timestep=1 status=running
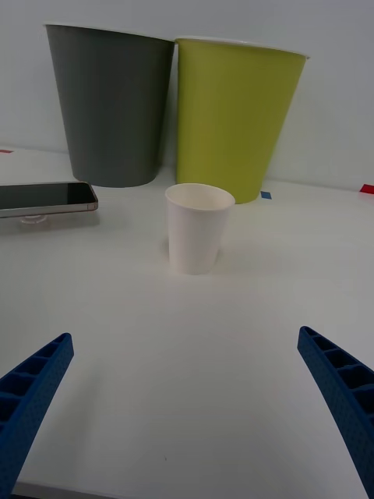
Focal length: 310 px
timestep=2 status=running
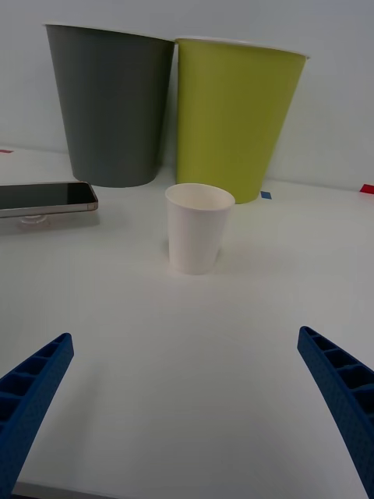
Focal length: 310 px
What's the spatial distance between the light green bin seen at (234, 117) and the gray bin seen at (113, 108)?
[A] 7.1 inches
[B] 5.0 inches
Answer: A
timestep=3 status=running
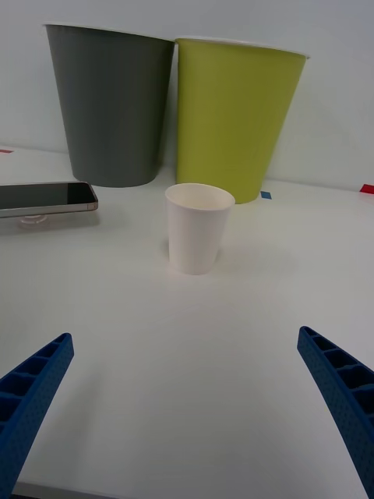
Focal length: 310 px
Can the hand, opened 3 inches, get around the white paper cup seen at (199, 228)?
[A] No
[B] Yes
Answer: B
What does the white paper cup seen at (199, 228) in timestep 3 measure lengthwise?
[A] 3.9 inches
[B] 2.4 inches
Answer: A
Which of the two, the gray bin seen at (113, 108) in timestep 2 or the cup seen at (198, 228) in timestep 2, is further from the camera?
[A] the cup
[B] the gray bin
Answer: B
